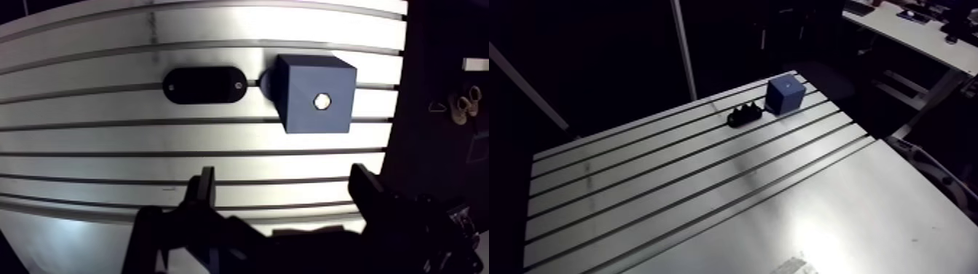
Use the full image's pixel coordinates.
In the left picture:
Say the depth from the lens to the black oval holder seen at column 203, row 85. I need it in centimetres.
33.2 centimetres
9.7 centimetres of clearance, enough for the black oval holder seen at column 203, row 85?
yes
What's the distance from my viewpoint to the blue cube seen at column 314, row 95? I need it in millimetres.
276 millimetres
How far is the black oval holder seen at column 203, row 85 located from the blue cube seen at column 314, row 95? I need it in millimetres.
134 millimetres
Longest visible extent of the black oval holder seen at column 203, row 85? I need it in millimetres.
104 millimetres
